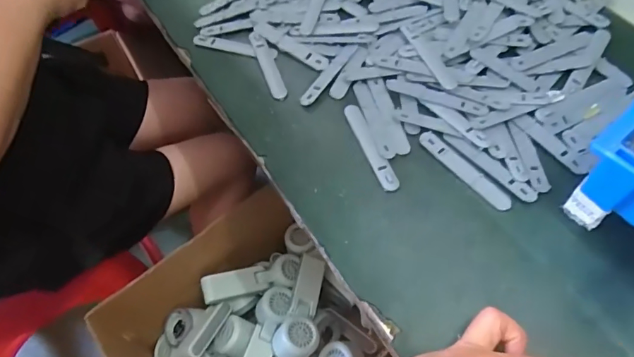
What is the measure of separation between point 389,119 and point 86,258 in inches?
19.43

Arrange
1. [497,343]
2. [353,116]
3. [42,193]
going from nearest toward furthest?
1. [497,343]
2. [353,116]
3. [42,193]

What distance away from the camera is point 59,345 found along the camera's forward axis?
36.57 inches

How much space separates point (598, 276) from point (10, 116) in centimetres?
51.7

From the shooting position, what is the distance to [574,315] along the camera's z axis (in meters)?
0.326

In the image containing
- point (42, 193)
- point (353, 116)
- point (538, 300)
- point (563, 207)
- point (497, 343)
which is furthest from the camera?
point (42, 193)

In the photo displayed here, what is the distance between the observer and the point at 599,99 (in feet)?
1.369

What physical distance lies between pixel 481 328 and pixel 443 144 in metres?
0.167

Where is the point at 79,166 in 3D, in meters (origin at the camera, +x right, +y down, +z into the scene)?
(-0.312, -0.015, 0.595)

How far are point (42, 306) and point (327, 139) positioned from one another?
1.749 feet

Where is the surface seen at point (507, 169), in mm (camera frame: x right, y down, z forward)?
(163, -8, 387)

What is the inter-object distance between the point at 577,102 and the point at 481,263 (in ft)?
0.612

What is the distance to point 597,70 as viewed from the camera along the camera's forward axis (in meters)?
0.439

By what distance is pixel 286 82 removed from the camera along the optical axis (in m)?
0.456

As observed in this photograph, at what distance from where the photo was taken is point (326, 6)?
498 mm

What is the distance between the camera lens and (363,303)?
342 mm

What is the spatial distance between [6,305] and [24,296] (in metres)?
0.022

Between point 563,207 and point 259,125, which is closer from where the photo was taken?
point 563,207

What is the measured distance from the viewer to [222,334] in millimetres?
678

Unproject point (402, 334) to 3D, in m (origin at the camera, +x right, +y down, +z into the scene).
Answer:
(0.062, 0.113, 0.329)

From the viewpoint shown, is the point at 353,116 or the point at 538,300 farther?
the point at 353,116

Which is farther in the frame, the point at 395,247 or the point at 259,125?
the point at 259,125

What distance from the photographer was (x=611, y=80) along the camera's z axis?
1.416 feet
